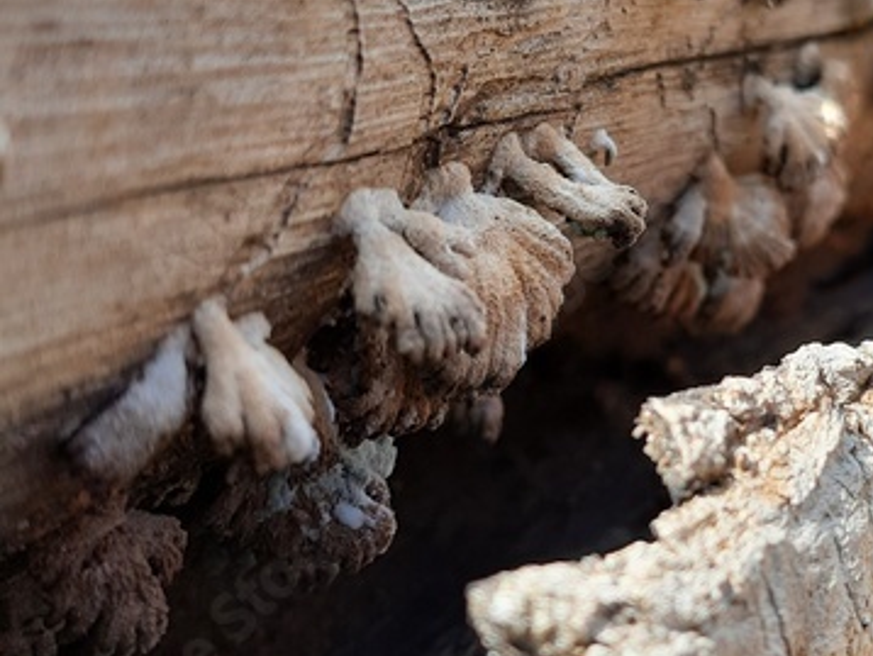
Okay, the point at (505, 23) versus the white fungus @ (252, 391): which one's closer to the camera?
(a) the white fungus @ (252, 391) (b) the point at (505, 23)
(a)
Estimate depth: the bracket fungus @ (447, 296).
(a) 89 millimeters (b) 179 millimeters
(b)
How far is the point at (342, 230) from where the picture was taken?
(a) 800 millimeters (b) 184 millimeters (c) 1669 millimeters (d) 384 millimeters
(b)
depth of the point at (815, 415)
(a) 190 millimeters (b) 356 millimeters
(a)
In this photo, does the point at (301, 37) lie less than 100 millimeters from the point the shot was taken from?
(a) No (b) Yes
(a)
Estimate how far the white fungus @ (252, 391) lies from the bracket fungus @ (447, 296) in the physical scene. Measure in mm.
21 millimeters
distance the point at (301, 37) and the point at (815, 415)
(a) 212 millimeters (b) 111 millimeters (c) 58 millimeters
(c)
